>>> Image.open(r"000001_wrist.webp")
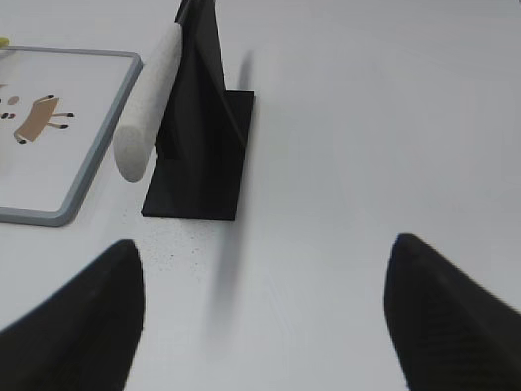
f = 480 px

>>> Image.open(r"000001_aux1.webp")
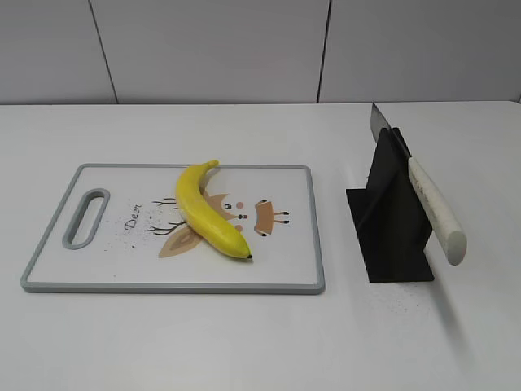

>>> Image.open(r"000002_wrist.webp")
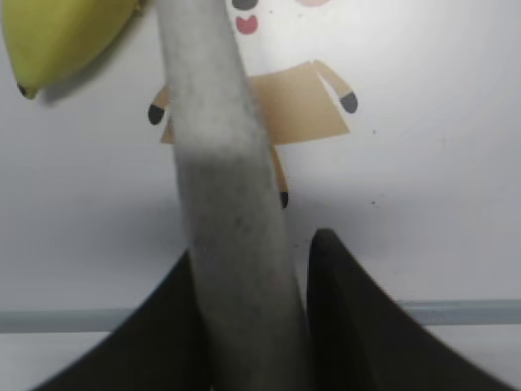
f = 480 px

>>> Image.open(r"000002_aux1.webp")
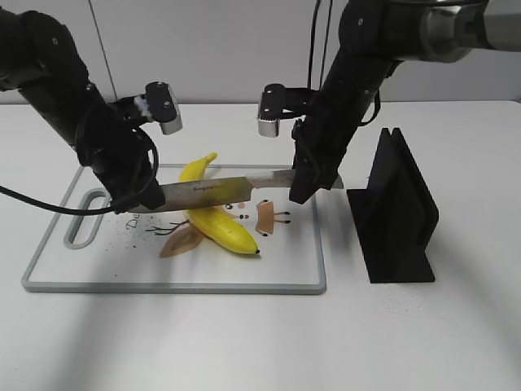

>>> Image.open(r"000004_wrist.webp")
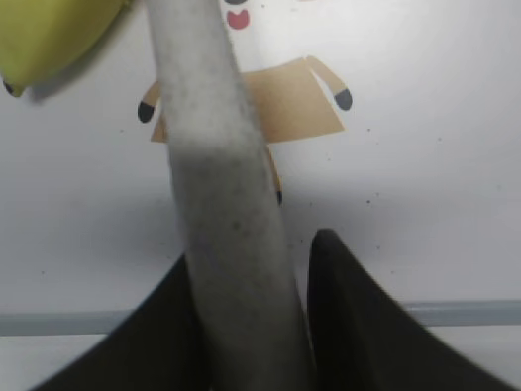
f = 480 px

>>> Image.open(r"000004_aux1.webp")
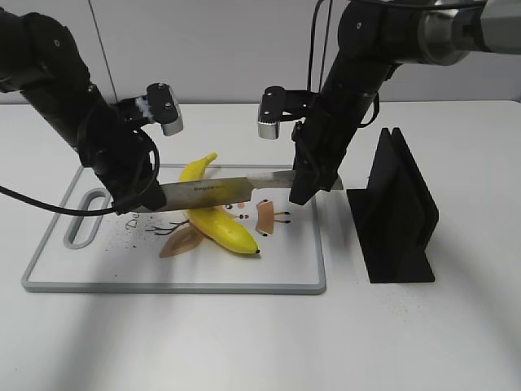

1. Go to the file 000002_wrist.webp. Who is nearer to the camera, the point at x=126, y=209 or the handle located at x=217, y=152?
That would be the handle located at x=217, y=152.
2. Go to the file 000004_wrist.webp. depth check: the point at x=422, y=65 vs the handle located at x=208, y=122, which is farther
The point at x=422, y=65 is deeper.
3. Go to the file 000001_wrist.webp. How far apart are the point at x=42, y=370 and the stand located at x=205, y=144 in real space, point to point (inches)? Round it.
Around 14 inches.
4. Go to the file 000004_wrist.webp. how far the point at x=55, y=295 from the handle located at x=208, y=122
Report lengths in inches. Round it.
Best guess: 5 inches.
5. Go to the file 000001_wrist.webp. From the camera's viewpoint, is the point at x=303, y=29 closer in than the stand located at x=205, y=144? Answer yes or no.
no
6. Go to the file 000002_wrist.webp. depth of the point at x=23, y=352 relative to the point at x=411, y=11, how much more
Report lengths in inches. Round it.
About 2 inches.
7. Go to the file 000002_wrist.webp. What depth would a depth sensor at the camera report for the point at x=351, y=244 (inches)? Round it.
The camera is 6 inches from the point at x=351, y=244.
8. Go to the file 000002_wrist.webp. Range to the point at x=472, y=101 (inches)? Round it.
Looks like 6 inches.
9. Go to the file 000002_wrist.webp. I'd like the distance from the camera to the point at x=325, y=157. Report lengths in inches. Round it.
I'd say 6 inches.
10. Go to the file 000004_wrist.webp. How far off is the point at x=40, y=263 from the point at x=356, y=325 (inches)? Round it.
The distance is about 5 inches.
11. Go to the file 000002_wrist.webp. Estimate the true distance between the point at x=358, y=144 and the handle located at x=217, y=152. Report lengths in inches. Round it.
approx 3 inches
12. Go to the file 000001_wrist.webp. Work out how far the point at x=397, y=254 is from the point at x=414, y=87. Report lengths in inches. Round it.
They're about 17 inches apart.
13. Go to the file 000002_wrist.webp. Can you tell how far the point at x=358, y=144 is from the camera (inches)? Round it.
Roughly 6 inches.
